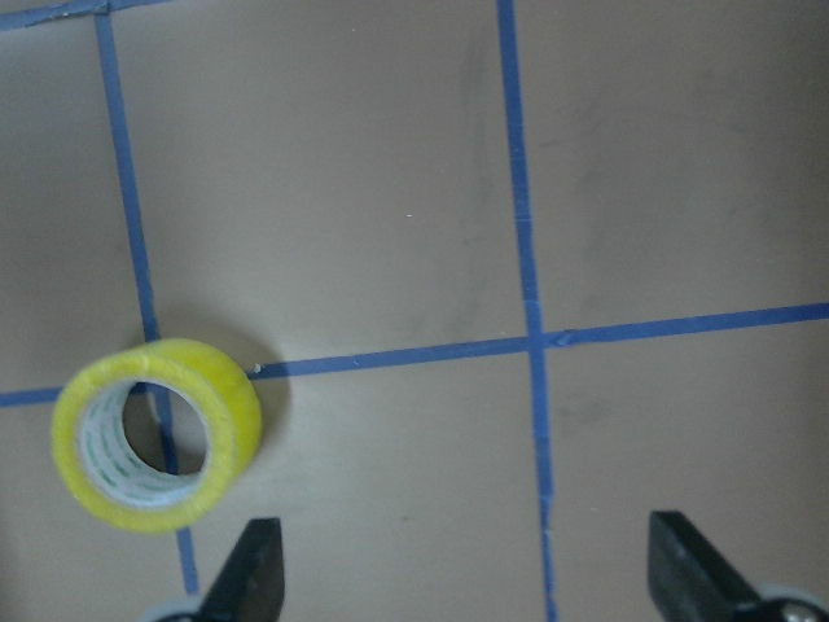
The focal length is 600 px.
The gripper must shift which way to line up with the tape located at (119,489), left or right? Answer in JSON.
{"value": "left"}
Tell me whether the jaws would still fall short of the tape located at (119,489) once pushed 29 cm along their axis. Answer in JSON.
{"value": false}
